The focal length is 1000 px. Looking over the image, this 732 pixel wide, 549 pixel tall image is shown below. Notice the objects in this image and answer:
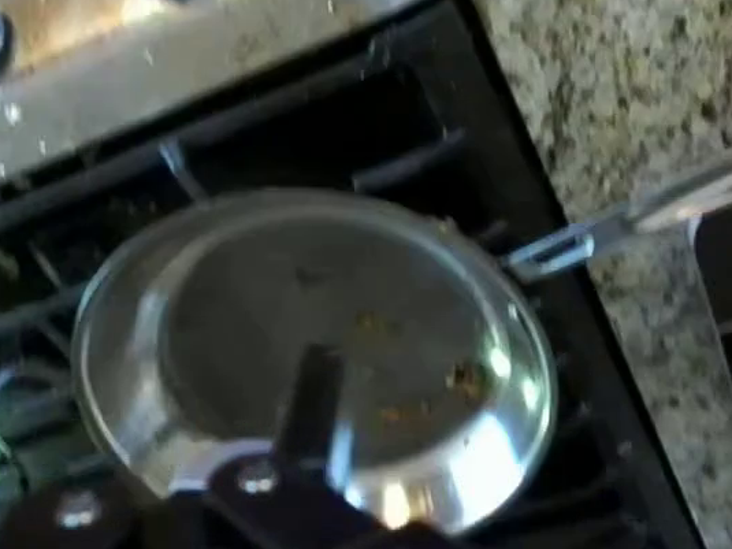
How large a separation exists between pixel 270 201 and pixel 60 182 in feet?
0.439

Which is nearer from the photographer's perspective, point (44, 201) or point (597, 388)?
point (44, 201)

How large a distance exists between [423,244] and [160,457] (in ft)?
0.719

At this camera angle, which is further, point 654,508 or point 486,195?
point 654,508

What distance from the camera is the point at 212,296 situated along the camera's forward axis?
585 mm

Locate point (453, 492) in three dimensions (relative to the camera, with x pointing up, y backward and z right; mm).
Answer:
(-135, -614, 55)

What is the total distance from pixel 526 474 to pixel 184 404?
0.699ft

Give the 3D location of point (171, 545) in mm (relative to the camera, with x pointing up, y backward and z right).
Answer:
(-31, -114, -22)

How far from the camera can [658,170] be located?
55.4cm

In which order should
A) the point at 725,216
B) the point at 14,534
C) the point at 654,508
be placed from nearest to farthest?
1. the point at 14,534
2. the point at 725,216
3. the point at 654,508

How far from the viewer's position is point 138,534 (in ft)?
0.370

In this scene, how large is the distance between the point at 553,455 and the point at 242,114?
306 millimetres

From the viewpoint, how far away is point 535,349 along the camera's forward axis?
55.0 centimetres

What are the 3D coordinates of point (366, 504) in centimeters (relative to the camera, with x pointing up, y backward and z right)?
(-14.7, -63.6, 0.1)

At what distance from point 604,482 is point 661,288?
0.501ft

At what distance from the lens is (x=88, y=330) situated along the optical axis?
56.0 centimetres

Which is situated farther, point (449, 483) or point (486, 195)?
point (449, 483)

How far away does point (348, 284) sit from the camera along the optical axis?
1.896ft

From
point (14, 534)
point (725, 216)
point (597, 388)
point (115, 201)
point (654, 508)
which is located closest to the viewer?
point (14, 534)

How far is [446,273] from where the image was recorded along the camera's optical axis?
0.554 meters

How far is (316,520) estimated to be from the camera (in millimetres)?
107

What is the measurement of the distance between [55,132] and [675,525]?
18.81 inches

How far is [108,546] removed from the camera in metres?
0.103
